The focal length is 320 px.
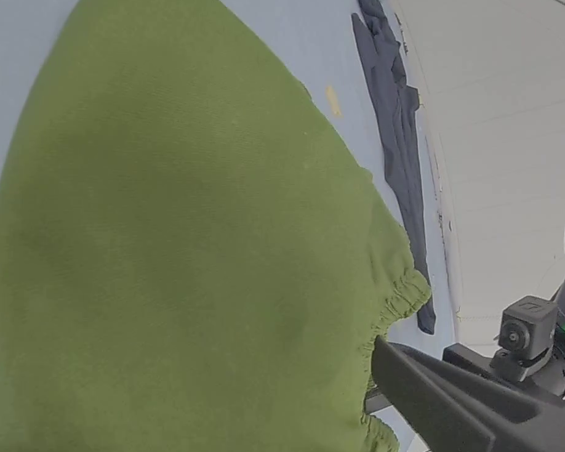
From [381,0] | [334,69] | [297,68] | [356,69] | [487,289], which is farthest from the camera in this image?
[487,289]

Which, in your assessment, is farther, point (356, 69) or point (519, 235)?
point (519, 235)

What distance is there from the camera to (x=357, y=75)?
399mm

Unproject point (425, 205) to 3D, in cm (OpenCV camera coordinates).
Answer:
(32.2, -4.2, 69.9)

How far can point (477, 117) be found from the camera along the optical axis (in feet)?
2.80

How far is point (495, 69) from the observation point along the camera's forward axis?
32.27 inches

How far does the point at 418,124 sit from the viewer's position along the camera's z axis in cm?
84.0

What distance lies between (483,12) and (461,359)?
1.13 m

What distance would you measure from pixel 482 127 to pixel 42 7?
3.410 ft

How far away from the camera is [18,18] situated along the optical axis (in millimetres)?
70

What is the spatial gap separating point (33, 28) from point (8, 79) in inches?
0.90

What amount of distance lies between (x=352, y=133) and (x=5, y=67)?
31.2 cm

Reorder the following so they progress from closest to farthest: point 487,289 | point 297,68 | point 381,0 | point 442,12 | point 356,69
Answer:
point 297,68 → point 356,69 → point 381,0 → point 487,289 → point 442,12

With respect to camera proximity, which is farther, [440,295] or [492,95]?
[492,95]

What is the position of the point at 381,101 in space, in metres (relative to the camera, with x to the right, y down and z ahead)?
(0.151, -0.180, 0.447)

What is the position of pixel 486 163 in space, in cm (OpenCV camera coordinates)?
(58.5, -16.3, 83.4)

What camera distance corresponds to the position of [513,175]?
2.590 ft

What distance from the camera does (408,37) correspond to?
0.98m

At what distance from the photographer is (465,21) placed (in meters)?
0.87

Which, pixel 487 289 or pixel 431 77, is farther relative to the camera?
pixel 431 77

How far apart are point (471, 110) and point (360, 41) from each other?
0.61m

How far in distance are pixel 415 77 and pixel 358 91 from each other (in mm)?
745

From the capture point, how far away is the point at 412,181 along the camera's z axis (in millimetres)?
485
